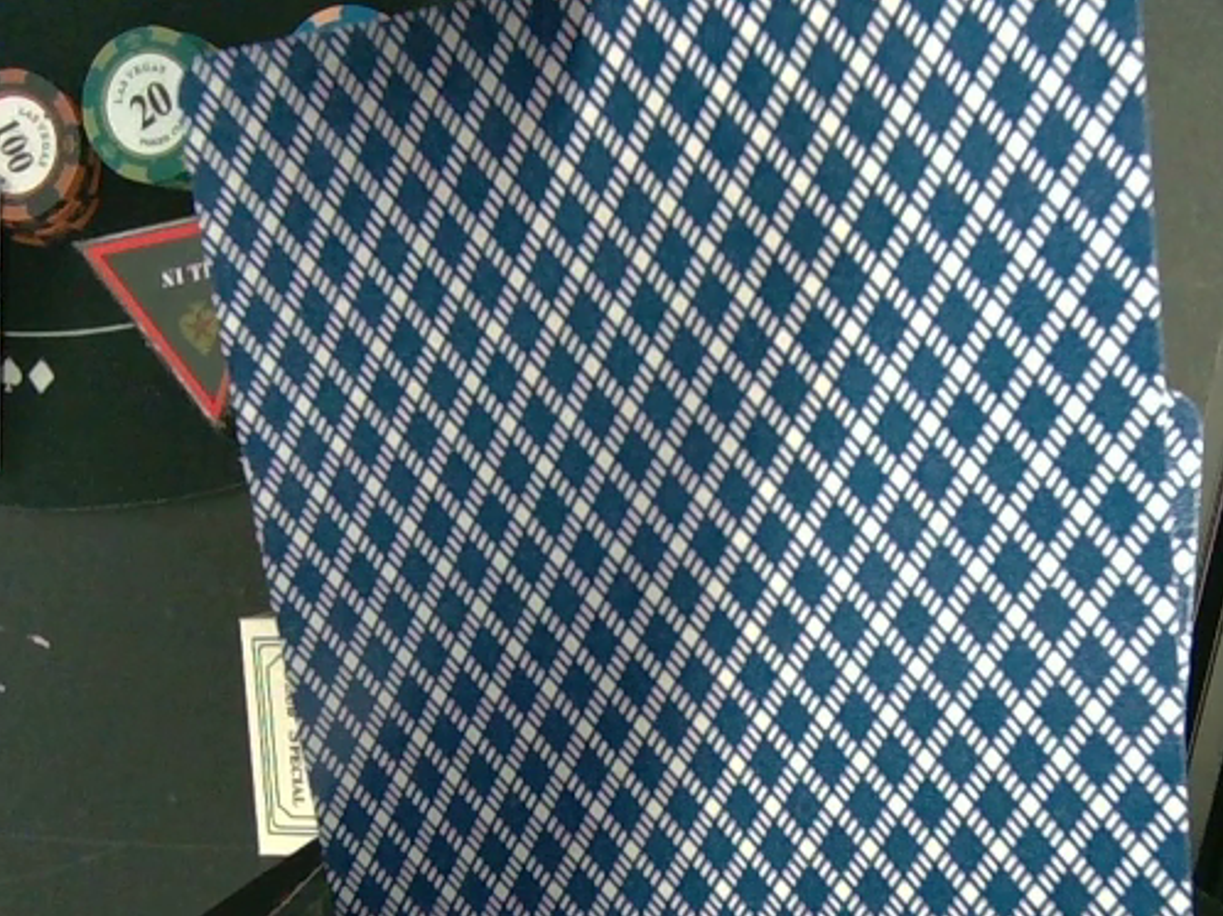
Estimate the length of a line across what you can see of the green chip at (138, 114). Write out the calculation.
Real span ≈ 3.9 cm
Edges: (127, 174), (156, 25)
Span in pixels = √((156 − 127)² + (174 − 25)²) = 152 px
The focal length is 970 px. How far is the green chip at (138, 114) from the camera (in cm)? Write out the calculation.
Depth = focal length × real span ÷ span in pixels = 970 × 3.9 ÷ 152 = 24.9 cm
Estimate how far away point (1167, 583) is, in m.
0.061
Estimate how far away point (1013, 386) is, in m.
0.061
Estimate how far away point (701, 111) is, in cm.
6.0
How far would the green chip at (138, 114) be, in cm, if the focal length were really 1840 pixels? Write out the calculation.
Depth = focal length × real span ÷ span in pixels = 1840 × 3.9 ÷ 152 = 47.2 cm
